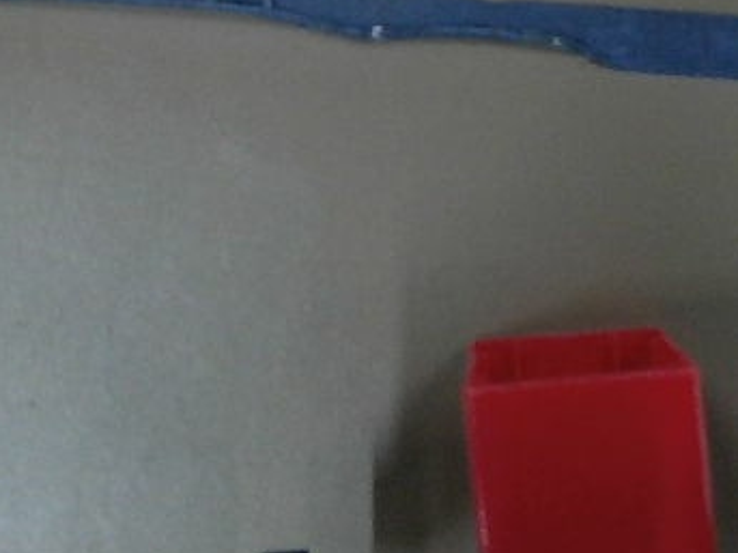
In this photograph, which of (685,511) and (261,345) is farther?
(261,345)

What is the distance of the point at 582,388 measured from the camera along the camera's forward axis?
5.07 inches

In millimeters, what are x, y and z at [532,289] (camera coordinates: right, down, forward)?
(26, 2, 160)

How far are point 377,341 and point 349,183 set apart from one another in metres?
0.026

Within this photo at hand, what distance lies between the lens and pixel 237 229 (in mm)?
165

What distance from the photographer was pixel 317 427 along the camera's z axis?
0.168 meters

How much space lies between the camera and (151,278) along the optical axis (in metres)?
0.168

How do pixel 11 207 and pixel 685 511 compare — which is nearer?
pixel 685 511

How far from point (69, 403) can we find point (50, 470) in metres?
0.012

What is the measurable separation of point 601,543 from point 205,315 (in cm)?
7.4

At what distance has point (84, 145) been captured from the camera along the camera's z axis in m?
0.166

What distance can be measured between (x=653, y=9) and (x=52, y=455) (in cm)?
12.2

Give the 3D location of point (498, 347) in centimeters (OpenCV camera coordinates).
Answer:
(2.0, 1.1, 15.6)

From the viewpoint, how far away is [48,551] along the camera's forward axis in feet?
0.581

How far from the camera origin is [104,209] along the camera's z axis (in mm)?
167

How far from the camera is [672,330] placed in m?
0.158

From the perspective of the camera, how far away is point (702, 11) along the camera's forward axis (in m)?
0.150

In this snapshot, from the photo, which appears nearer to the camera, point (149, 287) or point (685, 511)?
point (685, 511)

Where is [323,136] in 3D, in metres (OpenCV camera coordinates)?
(-0.007, -0.022, 0.161)

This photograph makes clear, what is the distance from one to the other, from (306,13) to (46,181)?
50mm
